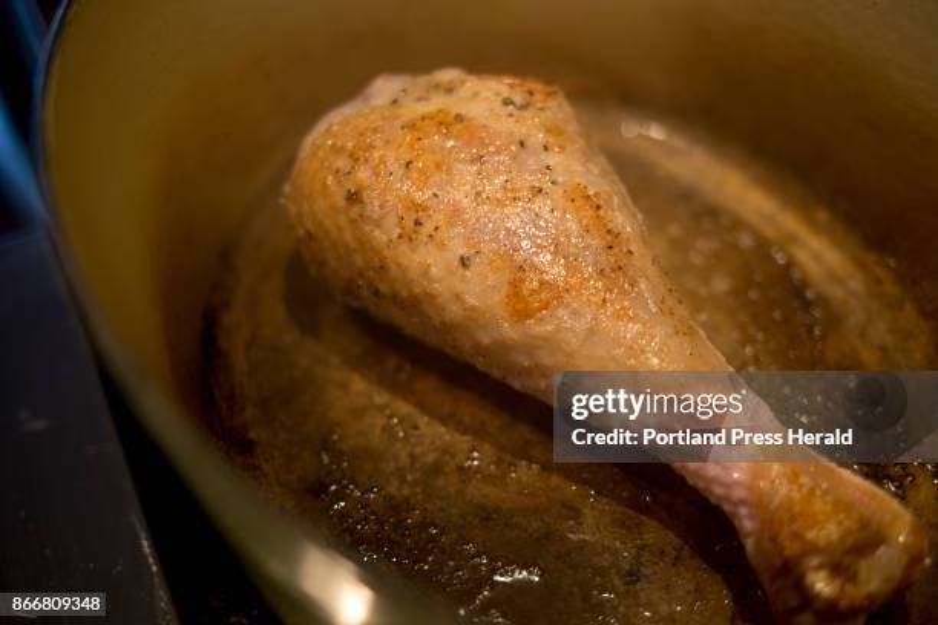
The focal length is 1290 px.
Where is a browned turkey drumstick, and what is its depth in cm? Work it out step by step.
Pixel: (557, 296)
Opposite edges: (341, 107), (892, 590)
Apparent size = sqrt((892 - 341)^2 + (590 - 107)^2) = 733 px
Actual size: about 19.0 cm
Distance from the camera = focal length * actual size / apparent size = 1290 * 19.0 / 733 = 33.4 cm
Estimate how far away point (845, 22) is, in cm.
39.0
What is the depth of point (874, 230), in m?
0.408
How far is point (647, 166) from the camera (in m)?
0.430
